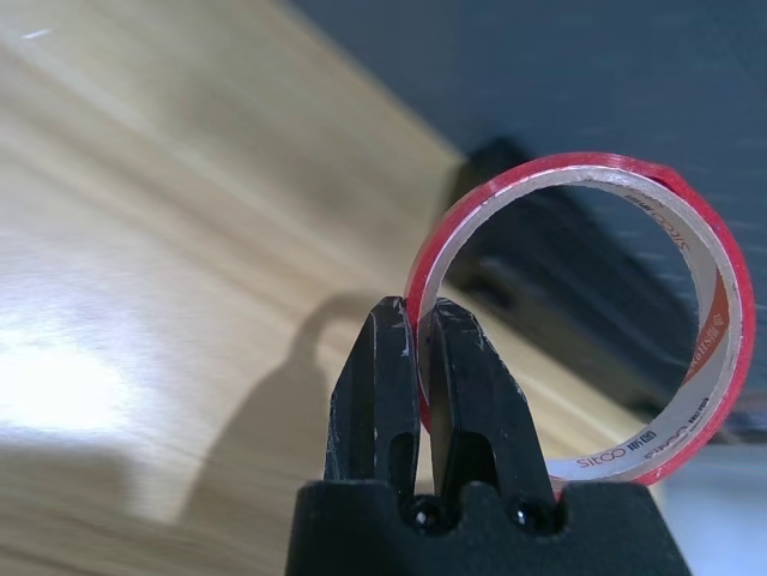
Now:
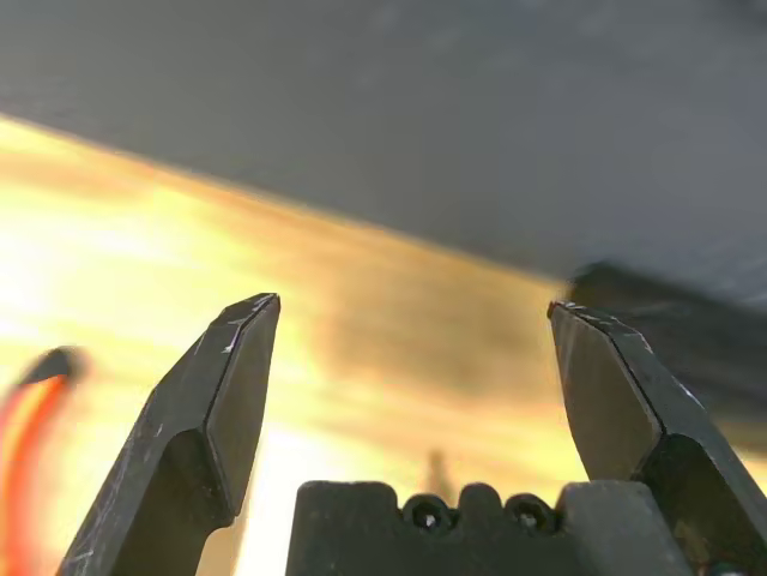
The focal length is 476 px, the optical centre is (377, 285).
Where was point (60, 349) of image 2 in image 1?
out of view
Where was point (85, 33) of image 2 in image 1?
out of view
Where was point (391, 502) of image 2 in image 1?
on the gripper
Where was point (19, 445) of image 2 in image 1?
out of view
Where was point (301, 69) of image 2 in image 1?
out of view
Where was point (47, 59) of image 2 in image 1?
out of view
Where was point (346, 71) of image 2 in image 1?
out of view
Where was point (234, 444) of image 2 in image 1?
on the gripper
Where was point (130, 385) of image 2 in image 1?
out of view
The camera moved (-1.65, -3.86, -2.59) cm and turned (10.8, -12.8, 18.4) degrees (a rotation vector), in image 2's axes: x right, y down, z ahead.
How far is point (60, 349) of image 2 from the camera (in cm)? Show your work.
Same point in image 1: out of view, so can't triangulate
Depth ~ 19.0 cm
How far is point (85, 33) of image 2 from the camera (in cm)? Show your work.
Same point in image 1: out of view, so can't triangulate
Depth ~ 20.5 cm
